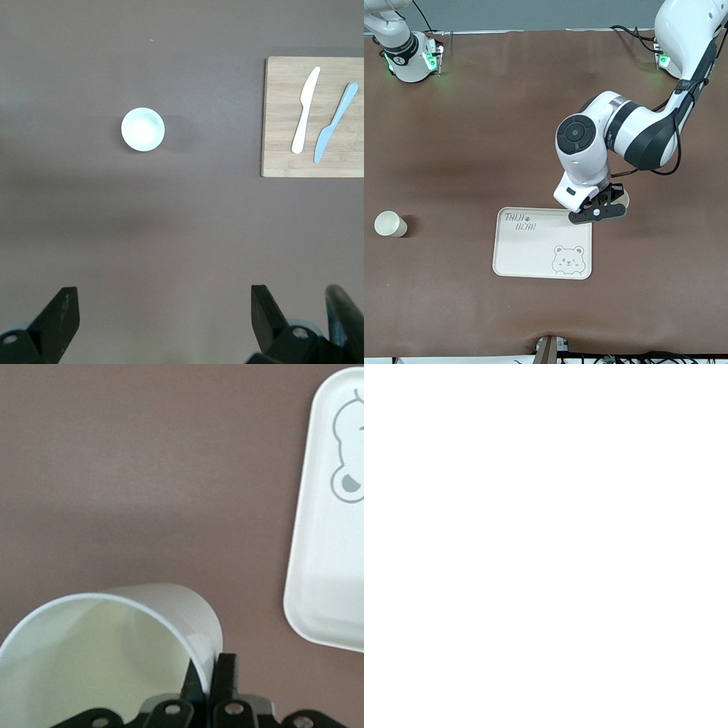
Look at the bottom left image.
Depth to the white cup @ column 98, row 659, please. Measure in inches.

Approximately 8.2 in.

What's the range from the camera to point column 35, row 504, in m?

Approximately 0.436 m.

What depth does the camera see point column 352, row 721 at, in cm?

Approximately 33.3 cm.

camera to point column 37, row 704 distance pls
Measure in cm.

Approximately 16.4 cm.

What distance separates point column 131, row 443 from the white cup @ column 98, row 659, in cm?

Approximately 23.7 cm.

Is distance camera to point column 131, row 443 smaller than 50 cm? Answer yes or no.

Yes.

